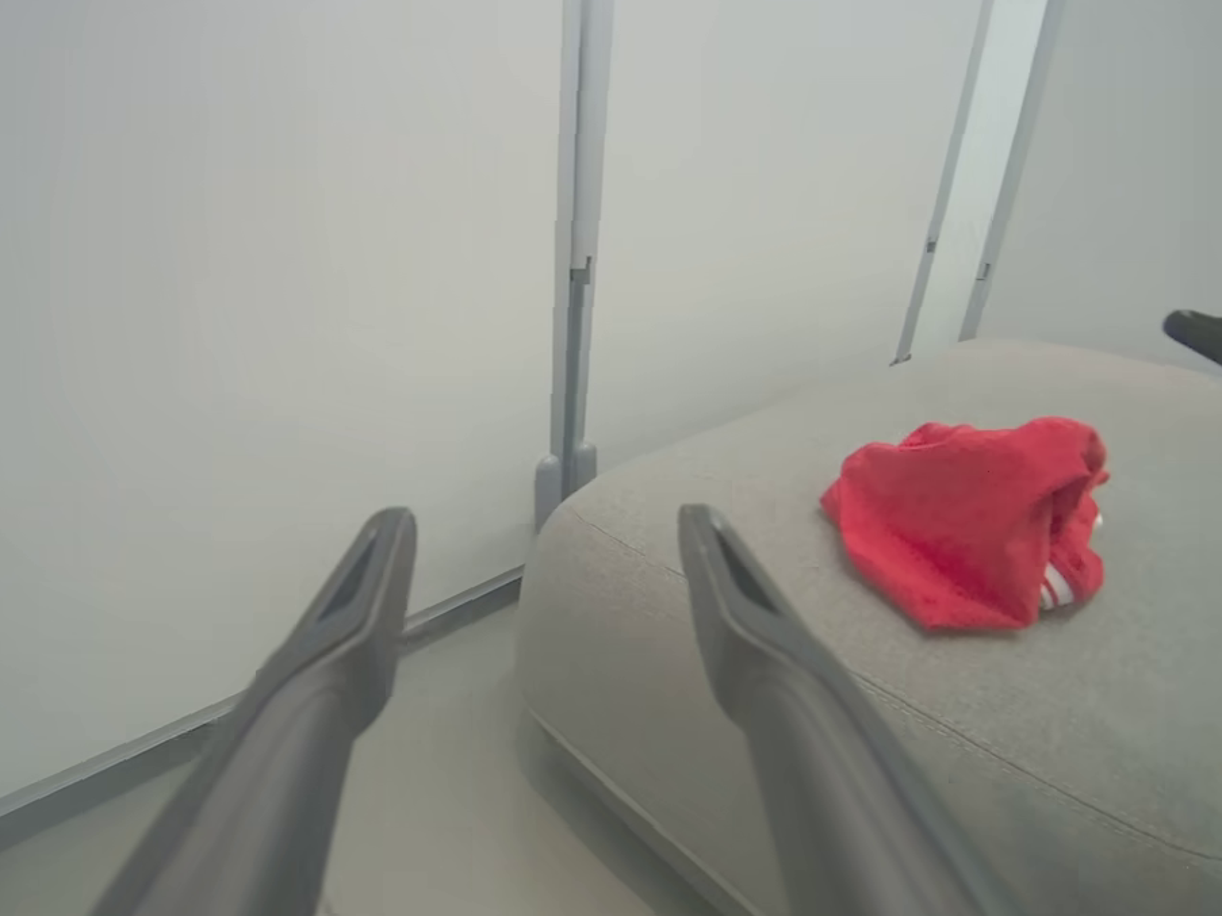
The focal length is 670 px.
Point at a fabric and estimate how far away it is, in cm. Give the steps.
Pixel: (958, 506)
Edge pixels: (961, 425), (970, 628)
Size in pixels = sqrt((970 - 961)**2 + (628 - 425)**2) = 203 px
Physical size ~ 12.2 cm
Depth = focal length * physical size / size in pixels = 670 * 12.2 / 203 = 40.3 cm
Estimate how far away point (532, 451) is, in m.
0.89
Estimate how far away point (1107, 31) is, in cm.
102.4
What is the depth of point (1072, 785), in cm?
32.1
